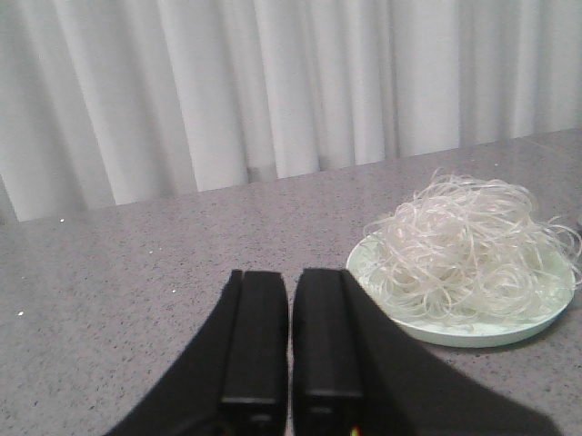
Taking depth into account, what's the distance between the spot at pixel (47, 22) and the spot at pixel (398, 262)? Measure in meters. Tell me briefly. 0.592 m
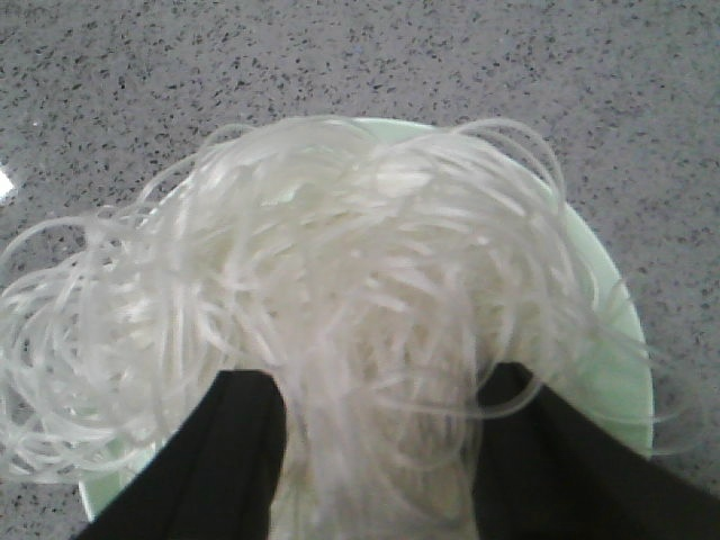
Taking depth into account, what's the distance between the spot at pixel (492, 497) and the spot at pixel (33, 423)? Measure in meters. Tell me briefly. 0.145 m
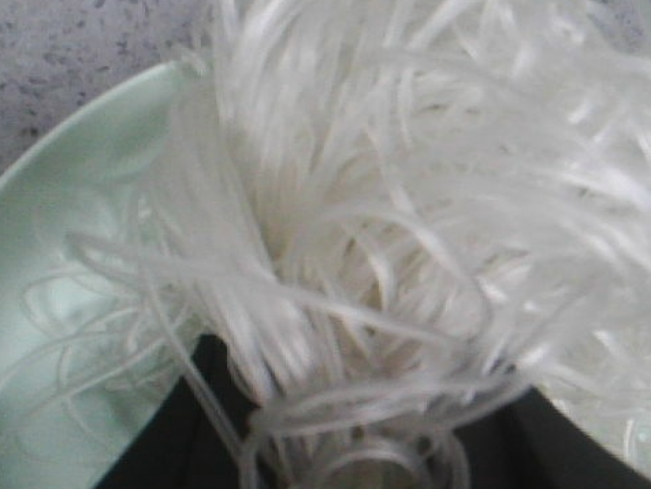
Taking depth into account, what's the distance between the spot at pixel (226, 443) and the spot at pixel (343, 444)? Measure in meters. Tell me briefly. 0.015 m
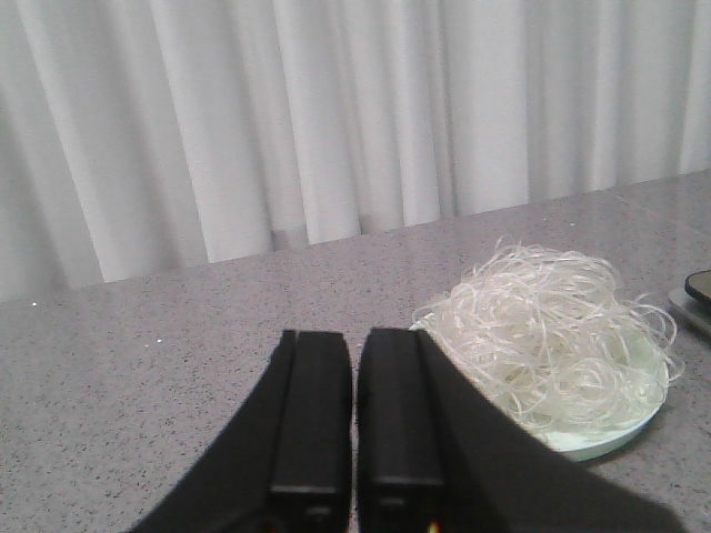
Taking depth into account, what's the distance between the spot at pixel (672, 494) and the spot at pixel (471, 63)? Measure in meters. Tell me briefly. 0.530 m
